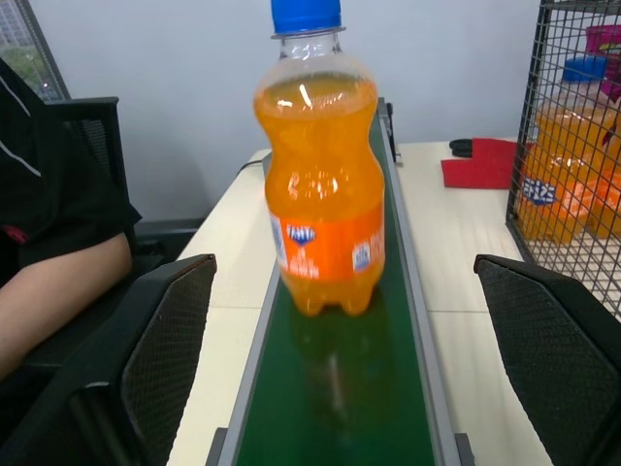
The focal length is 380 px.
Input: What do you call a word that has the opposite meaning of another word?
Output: An antonym
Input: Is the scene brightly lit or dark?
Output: Brightly lit
Input: Would the bottle at x=326, y=195 be more than 15 centimetres from the camera in this shot?
Output: yes
Input: Is the camera closer to the surface at x=547, y=20 than to the surface at x=312, y=117?
Output: no
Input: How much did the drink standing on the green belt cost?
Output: Can't tell from the photo
Input: Any idea how far the bottle at x=326, y=195 is from the surface at x=455, y=373? (Unit: centimeters)
Output: 16.4
Input: From where this photo was taken, how far away is the surface at x=277, y=121? (Unit: centimeters)
Output: 17.9
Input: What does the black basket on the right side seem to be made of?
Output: Metal wire mesh
